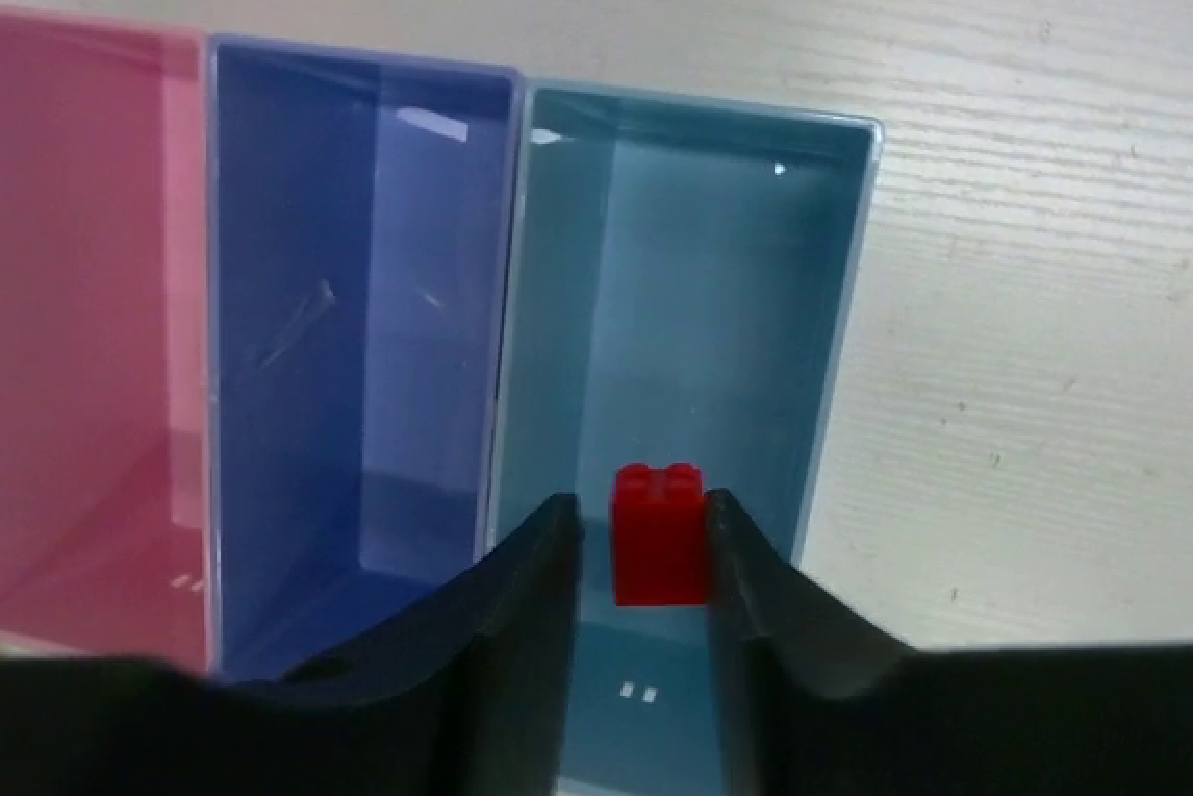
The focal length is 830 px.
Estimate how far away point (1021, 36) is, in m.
0.215
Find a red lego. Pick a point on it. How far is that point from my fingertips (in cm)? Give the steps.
Where the fingertips would meet: at (641, 508), depth ≈ 14.9 cm
Red lego: at (658, 526), depth ≈ 14.0 cm
Ahead = object depth - fingertip depth = 14.0 - 14.9 = -0.9 cm
Right of the fingertips ≈ 0.3 cm
Down from the fingertips ≈ 0.2 cm
Total distance = sqrt(ahead^2 + right^2 + down^2) = sqrt((-0.9)^2 + 0.3^2 + 0.2^2) = 1.0 cm
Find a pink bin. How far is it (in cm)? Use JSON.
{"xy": [105, 396], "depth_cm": 25.6}
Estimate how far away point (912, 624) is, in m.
0.257
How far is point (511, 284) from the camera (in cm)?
18.0
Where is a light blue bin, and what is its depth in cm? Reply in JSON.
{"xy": [688, 228], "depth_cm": 23.7}
